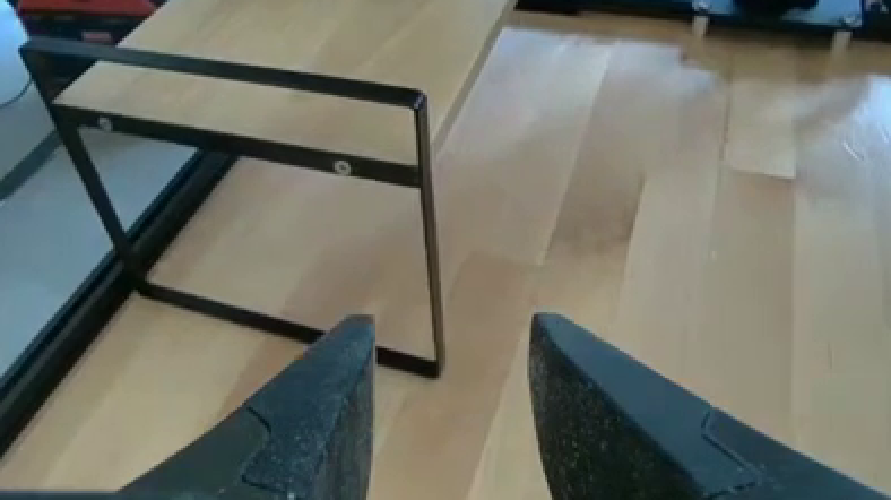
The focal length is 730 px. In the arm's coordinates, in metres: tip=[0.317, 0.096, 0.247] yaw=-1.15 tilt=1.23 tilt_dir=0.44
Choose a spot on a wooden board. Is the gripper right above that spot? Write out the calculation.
Wooden board: at (378, 12)
Going straight down, the gripper lands: below the image
Error right in the image ≈ -0.018 m
Error up in the image ≈ 0.307 m
Image right, in the arm's axes = (cos(yaw), sin(yaw)) = (cos(-1.15), sin(-1.15)) = (0.408, -0.913)
Image up, in the arm's axes = (-sin(yaw), cos(yaw)) = (0.913, 0.408)
Move = error right × image right + error up × image up = -0.018 × (0.408, -0.913) + 0.307 × (0.913, 0.408) = (0.273, 0.142) m
New position = tip + move = (0.317, 0.096) + (0.273, 0.142) = (0.590, 0.238) m
Distance to move = √(0.273² + 0.142²) = 0.308 m
Lined up (within 0.02 m)? 0.308 ≥ 0.02, so no
